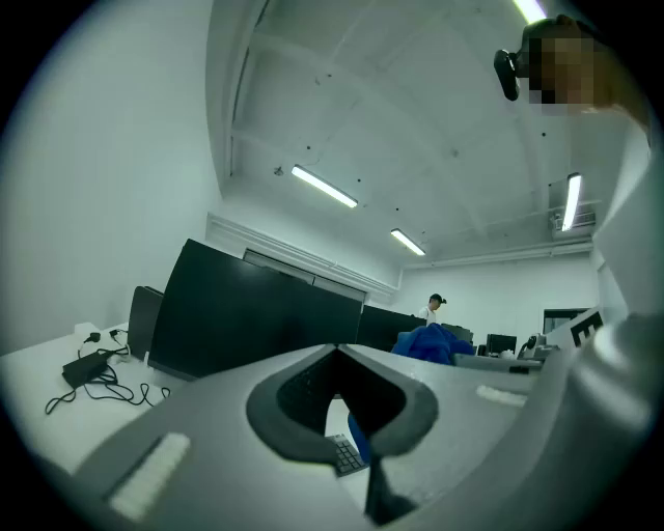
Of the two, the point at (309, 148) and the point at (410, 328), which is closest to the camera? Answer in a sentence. The nearer to the camera, of the point at (309, 148) and the point at (410, 328), is the point at (410, 328).
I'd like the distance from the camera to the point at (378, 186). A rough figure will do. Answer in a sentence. The estimated depth of the point at (378, 186) from the camera is 2.7 m.
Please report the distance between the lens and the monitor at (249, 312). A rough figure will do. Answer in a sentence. The z-distance from the camera to the monitor at (249, 312) is 0.3 m.
